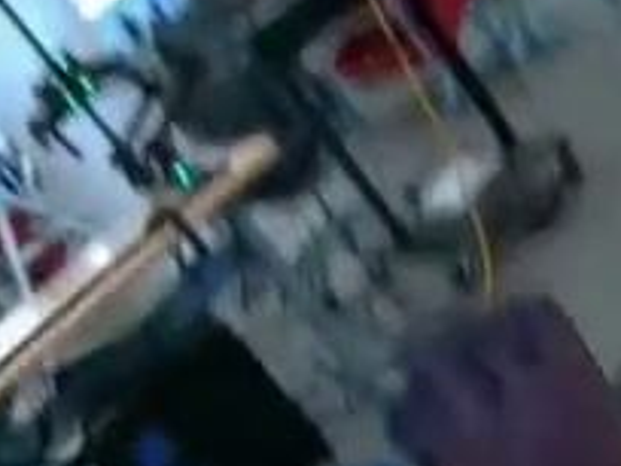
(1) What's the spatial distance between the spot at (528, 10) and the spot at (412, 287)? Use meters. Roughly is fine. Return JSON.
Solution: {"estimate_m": 1.7}
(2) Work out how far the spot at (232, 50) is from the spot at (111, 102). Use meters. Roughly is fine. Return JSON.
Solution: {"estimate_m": 0.4}
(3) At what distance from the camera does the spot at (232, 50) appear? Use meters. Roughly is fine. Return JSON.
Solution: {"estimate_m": 3.1}
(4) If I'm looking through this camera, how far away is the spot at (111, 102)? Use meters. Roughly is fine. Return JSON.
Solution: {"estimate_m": 3.2}
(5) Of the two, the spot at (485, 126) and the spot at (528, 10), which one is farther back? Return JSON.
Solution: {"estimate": "spot at (528, 10)"}
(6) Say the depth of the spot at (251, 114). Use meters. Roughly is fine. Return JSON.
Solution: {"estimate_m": 3.2}
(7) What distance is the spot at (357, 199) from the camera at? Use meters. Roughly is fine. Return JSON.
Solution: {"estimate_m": 3.4}
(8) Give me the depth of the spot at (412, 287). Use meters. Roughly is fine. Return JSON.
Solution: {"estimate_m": 3.2}
